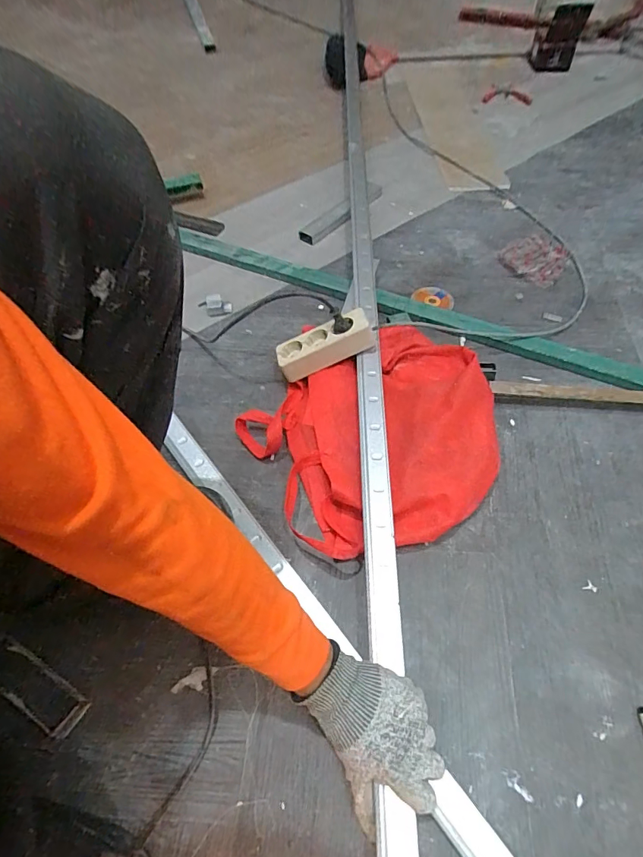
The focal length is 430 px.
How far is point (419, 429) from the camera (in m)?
0.575
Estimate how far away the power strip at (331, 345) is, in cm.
67.7
